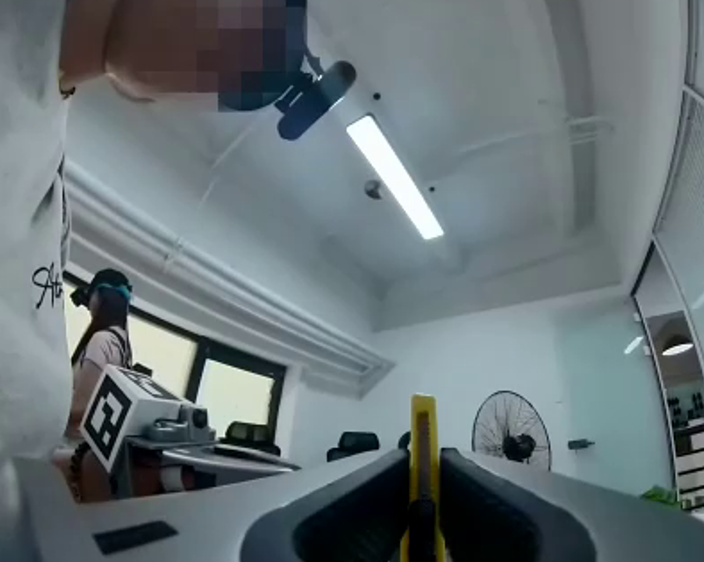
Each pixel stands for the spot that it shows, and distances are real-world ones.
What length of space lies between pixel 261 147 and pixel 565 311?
3392 millimetres

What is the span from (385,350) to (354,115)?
265.4cm

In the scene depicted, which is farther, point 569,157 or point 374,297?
point 374,297

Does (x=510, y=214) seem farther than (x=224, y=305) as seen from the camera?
Yes

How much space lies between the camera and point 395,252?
348.2 cm

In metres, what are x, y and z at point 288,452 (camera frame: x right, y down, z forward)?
(-0.682, 1.593, 2.330)

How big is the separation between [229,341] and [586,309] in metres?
3.452

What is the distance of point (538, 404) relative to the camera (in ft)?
6.181

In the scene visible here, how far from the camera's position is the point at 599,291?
196.7 cm

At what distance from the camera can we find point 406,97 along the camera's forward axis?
2013 millimetres

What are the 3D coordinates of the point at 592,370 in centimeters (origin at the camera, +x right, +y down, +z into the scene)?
(210.5, 76.6, 169.1)

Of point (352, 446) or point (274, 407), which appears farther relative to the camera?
point (274, 407)

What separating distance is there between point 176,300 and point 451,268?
2935mm

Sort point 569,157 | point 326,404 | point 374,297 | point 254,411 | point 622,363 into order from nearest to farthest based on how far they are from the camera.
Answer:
point 622,363 → point 569,157 → point 254,411 → point 326,404 → point 374,297

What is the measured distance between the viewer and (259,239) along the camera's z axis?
276.4 cm

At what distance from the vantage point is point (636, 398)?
1.302 m

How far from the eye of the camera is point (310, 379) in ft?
9.370

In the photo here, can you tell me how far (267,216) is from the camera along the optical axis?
2.899 metres

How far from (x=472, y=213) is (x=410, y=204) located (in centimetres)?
112.6

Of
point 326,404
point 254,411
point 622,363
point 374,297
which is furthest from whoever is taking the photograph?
point 374,297

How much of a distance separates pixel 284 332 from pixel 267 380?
54.8 cm

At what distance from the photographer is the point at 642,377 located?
1344 mm

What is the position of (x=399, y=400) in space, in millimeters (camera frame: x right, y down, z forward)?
(506, 1390, 2912)
